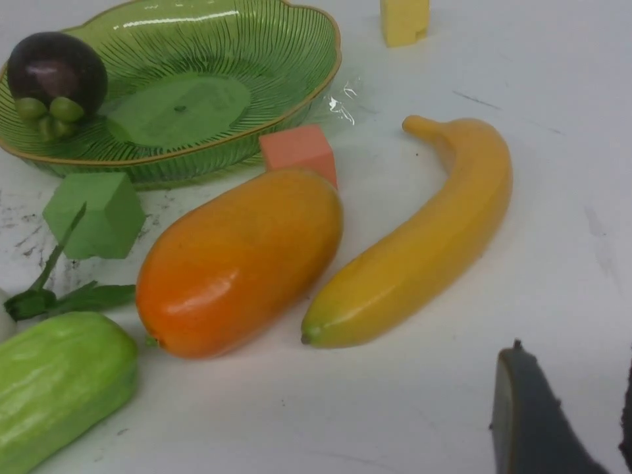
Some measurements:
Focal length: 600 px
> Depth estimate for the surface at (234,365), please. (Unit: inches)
About 10.6 inches.
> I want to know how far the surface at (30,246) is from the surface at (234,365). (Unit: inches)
About 6.3 inches.
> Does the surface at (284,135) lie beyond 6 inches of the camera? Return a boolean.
True
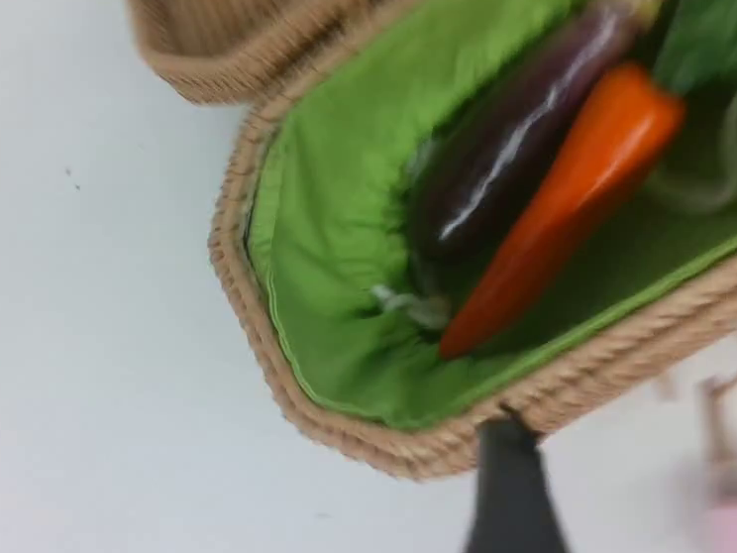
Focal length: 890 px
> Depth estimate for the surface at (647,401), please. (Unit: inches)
About 16.5 inches.
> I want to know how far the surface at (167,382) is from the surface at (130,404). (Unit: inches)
About 1.1 inches.
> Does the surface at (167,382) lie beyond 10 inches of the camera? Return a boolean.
True
